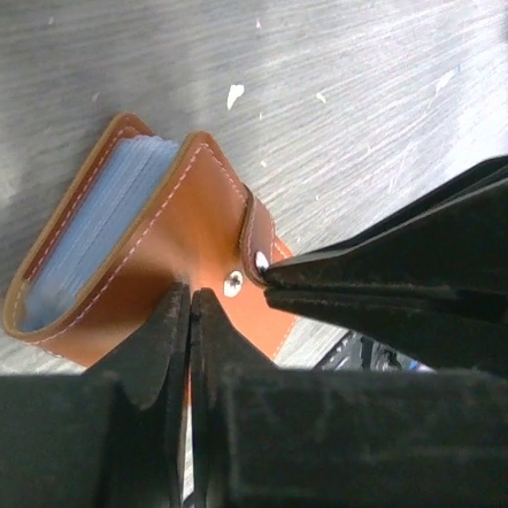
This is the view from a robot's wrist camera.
**Question:** Say whether the brown card holder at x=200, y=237 is less than 30 millimeters from the pincer tips.
**Answer:** Yep

